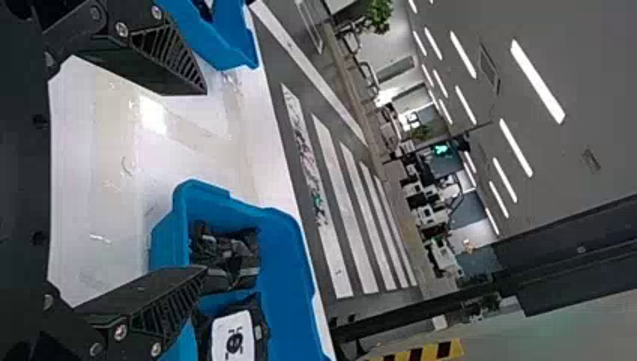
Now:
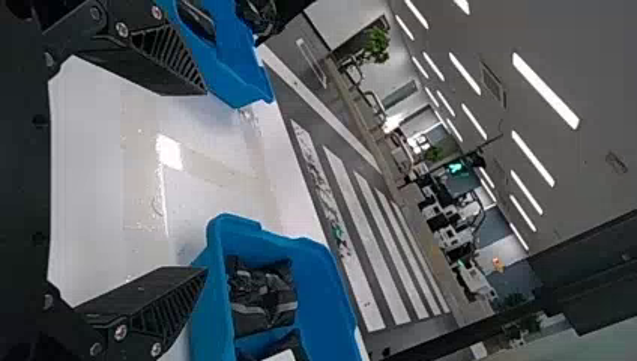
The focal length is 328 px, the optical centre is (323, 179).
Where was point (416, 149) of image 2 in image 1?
[406, 127]
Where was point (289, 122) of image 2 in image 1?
[278, 87]
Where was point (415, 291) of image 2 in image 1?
[386, 263]
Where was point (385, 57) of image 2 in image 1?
[385, 28]
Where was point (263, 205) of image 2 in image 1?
[238, 171]
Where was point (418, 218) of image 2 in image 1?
[398, 195]
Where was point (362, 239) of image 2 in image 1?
[341, 210]
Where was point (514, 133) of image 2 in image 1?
[502, 121]
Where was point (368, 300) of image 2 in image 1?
[340, 268]
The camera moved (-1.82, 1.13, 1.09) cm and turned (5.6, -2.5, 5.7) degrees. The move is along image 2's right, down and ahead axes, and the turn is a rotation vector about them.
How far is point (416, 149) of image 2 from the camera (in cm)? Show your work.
Match in image 1: (406, 127)
Lens distortion: small
Without the rotation = (406, 127) rotated by (-5.6, 2.5, -5.7) degrees = (416, 150)
Parallax in y = 150 - 149 = 1 px, too small to triangulate
Estimated depth ≈ 827.7 cm
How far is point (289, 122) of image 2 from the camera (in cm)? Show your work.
Match in image 1: (278, 87)
Lens distortion: small
Without the rotation = (278, 87) rotated by (-5.6, 2.5, -5.7) degrees = (286, 125)
Parallax in x = 286 - 289 = -3 px, too small to triangulate
Estimated depth ≈ 345.2 cm
